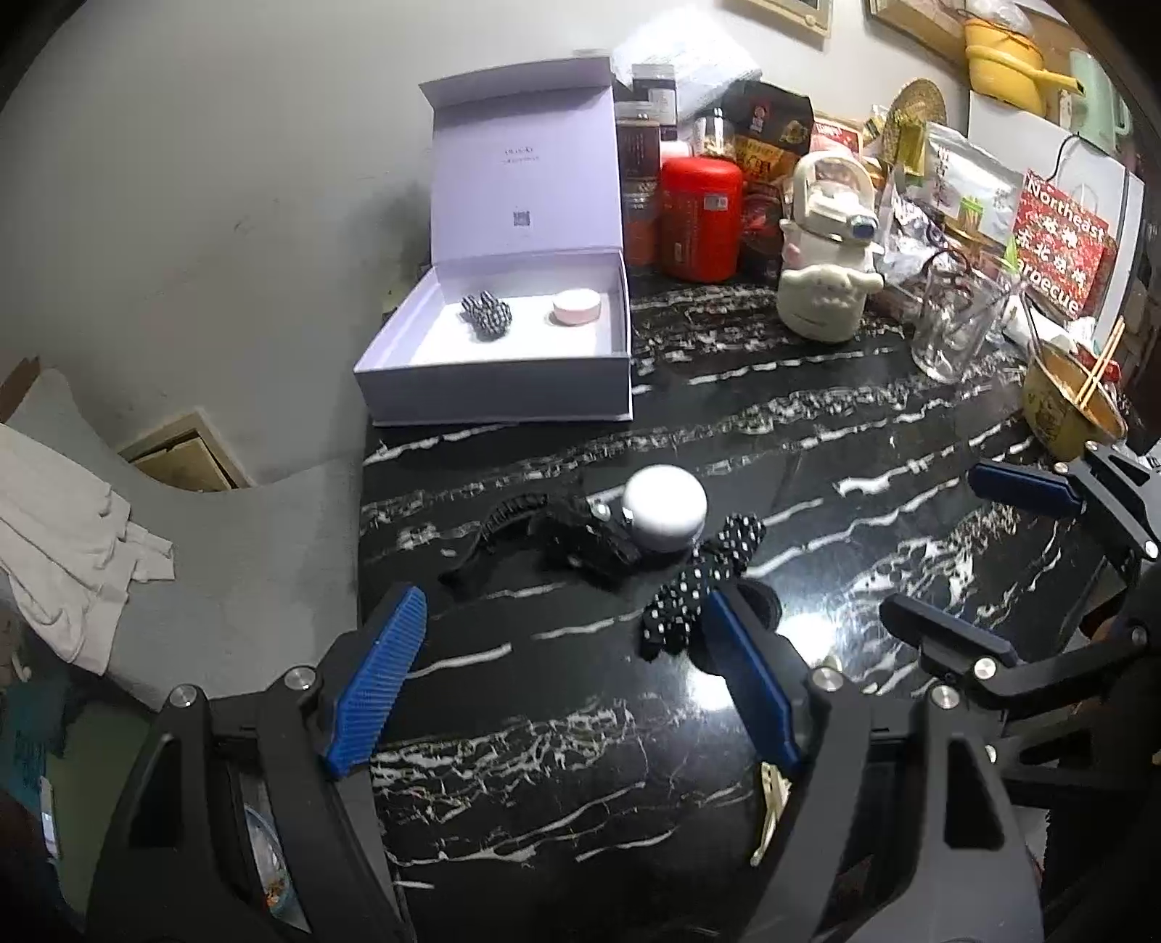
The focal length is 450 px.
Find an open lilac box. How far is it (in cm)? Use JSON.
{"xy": [501, 378], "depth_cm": 32.6}
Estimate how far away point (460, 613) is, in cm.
24.5
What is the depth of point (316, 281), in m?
0.58
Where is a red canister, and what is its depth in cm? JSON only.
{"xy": [701, 218], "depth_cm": 44.2}
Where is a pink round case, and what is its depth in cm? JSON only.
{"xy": [577, 307], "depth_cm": 43.3}
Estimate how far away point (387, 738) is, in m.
0.19
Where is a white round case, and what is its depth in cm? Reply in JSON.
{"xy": [665, 501], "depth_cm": 24.4}
